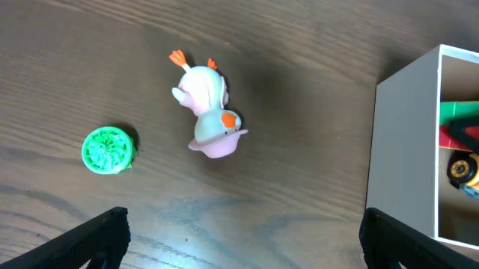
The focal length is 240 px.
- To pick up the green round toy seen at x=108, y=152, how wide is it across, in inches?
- 2.1 in
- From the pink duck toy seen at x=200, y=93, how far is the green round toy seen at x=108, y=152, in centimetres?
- 11.5 cm
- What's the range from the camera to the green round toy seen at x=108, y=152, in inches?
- 10.1 in
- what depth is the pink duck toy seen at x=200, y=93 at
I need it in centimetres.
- 26.0 cm
